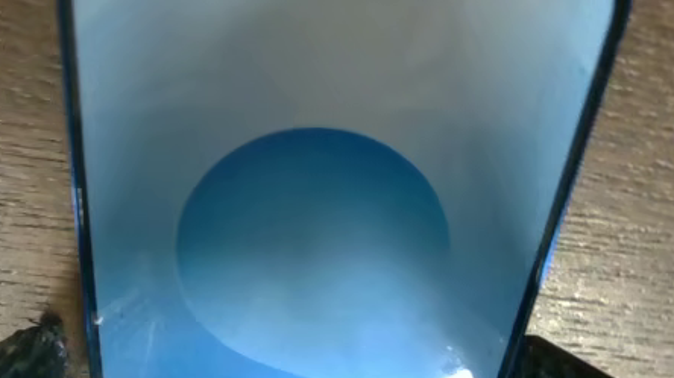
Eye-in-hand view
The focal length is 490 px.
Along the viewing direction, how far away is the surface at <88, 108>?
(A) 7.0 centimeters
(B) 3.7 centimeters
(A)
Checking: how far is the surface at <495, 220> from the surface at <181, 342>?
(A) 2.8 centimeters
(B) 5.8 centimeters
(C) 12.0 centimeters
(B)
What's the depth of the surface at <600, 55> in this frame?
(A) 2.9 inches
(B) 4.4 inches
(A)
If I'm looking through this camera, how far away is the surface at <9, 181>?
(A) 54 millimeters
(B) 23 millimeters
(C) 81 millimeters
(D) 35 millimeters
(C)
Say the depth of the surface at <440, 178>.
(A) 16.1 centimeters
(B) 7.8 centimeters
(B)
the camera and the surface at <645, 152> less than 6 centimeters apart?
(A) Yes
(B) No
(B)
